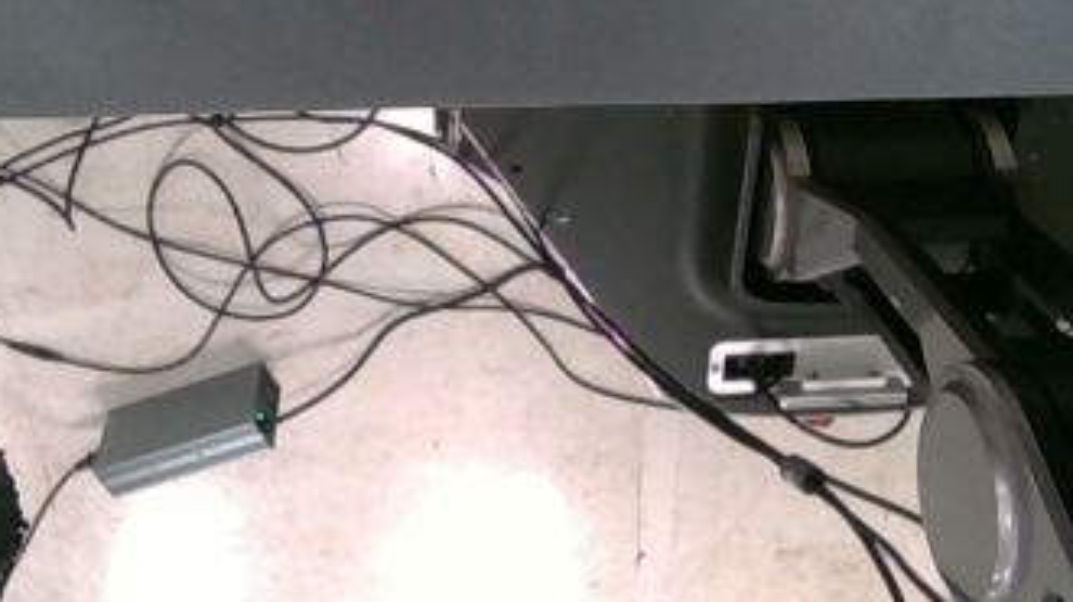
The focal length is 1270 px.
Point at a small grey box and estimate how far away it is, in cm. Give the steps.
Pixel: (212, 421)
Endpoints: (97, 456), (277, 401)
Size in pixels = √((277 - 97)² + (456 - 401)²) = 188 px
Actual size ≈ 21.8 cm
Depth = focal length × actual size / size in pixels = 1270 × 21.8 / 188 = 147.3 cm
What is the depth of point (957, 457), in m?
0.576
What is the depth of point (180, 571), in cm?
168.0
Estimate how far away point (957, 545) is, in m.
0.576
